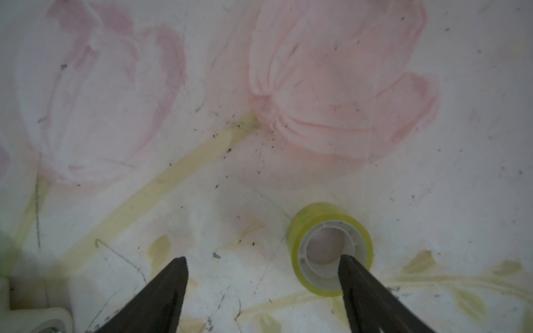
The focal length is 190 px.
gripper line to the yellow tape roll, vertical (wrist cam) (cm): up by 2.2
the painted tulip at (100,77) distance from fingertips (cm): 13.0
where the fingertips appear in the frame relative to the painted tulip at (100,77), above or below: below
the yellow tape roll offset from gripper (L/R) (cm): right by 2.9
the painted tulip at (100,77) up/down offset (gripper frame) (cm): up by 8.1
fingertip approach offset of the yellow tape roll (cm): 1.0
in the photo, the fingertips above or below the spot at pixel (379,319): above
